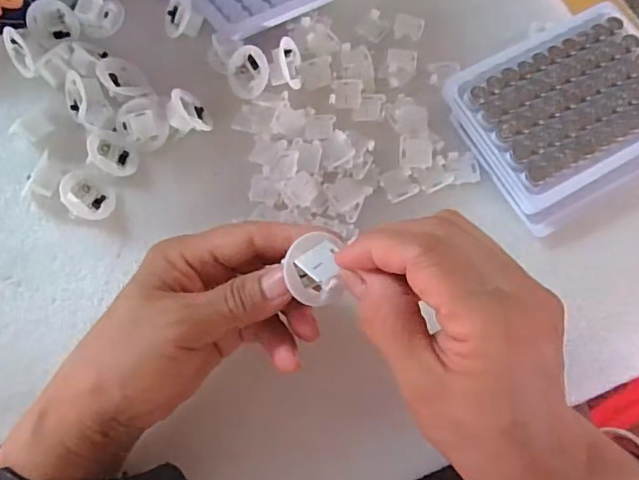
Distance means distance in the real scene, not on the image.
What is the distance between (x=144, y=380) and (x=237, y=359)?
3.03 inches

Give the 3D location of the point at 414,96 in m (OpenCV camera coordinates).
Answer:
(0.063, -0.095, 0.345)

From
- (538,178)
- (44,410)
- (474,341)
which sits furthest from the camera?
(538,178)

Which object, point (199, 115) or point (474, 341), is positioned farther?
point (199, 115)

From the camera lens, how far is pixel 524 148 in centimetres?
31.3

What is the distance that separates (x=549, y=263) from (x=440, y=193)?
7.6 centimetres

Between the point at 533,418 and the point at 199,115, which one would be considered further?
the point at 199,115

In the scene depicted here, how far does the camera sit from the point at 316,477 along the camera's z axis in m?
0.288

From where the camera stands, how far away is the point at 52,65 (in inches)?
13.29

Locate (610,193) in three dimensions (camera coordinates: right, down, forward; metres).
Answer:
(0.175, -0.028, 0.320)

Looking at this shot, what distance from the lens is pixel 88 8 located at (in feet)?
1.155

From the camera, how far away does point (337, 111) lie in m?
0.343

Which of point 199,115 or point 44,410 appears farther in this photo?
point 199,115

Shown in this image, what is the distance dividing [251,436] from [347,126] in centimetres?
19.9

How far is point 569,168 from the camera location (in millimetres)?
312

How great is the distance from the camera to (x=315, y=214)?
31.8cm

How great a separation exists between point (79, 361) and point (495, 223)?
0.795 ft

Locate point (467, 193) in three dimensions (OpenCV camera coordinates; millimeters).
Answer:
(92, -29, 328)

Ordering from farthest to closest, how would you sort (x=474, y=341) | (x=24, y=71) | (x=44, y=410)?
(x=24, y=71) → (x=44, y=410) → (x=474, y=341)

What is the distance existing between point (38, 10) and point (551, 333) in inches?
14.64

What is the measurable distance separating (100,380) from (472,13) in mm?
341

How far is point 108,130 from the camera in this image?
1.072 feet

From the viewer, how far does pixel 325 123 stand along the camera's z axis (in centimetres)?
33.9
